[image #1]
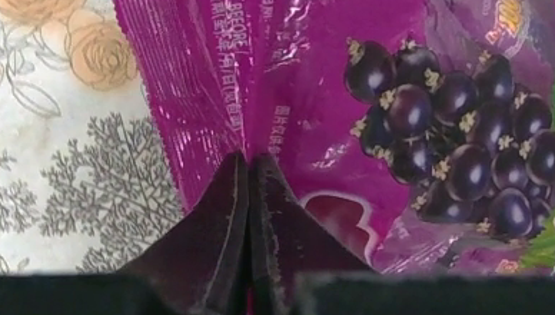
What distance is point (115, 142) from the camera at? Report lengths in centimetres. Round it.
23 centimeters

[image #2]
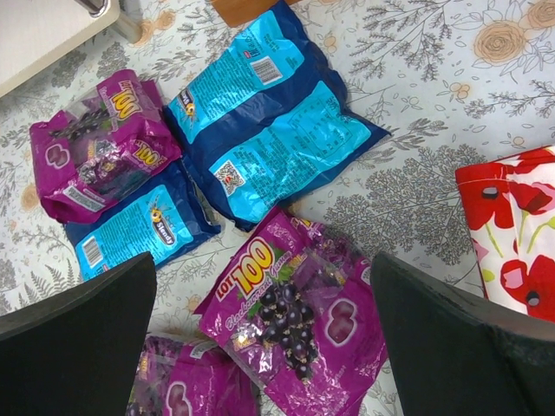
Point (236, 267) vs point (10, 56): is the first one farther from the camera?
nope

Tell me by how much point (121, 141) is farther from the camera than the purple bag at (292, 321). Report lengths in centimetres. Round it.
6 centimeters

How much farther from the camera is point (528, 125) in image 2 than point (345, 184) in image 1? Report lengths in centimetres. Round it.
17 centimeters

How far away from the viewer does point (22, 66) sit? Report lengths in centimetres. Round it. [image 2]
48 centimeters

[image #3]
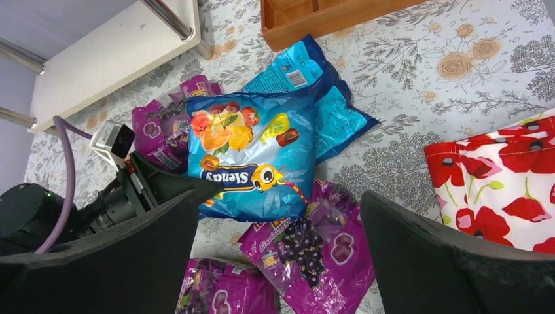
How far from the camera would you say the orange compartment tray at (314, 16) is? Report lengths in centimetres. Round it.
43 centimeters

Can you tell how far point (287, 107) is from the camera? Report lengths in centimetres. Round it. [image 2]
37 centimeters

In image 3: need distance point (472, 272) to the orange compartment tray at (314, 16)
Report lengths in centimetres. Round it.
44 centimeters

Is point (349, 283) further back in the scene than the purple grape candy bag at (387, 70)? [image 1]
nope

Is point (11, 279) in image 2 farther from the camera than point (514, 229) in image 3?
yep

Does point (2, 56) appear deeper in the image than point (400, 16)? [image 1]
yep

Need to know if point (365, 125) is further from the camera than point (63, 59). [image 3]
nope

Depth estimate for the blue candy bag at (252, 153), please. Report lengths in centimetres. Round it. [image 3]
36 centimeters

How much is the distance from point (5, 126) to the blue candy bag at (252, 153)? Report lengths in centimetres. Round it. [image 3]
80 centimeters

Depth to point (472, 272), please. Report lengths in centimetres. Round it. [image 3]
6 centimeters

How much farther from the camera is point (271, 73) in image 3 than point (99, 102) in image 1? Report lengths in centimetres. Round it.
20 centimeters

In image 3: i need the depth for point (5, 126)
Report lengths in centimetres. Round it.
74 centimeters

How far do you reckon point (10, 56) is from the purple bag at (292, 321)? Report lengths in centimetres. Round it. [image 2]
52 centimeters

